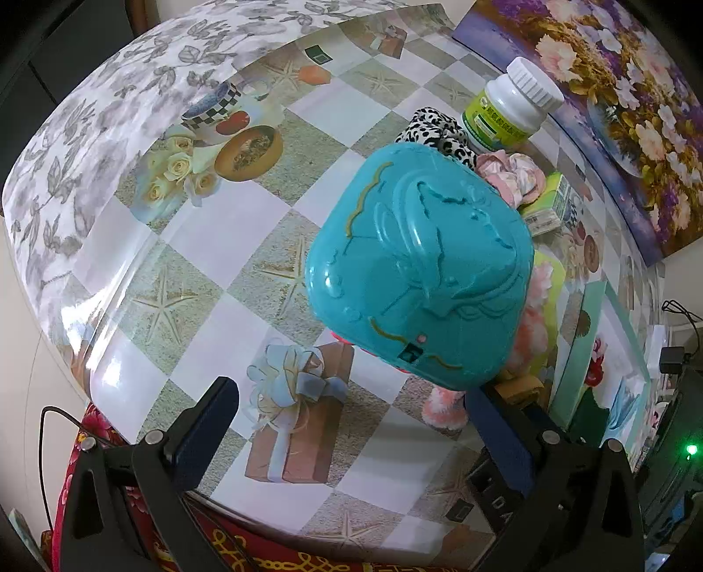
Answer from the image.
How far is the spot at (305, 411) from me, looking through this camera? I need it in centimeters. Reply in plain English.
=> Maybe 15.0 centimeters.
How far is the spot at (204, 181) from me, looking through this camera? I need it in centimeters. Reply in plain English.
=> Maybe 14.9 centimeters.
How far is the spot at (319, 485) from me, looking through this camera? I need it in centimeters. Reply in plain English.
=> Maybe 14.1 centimeters.
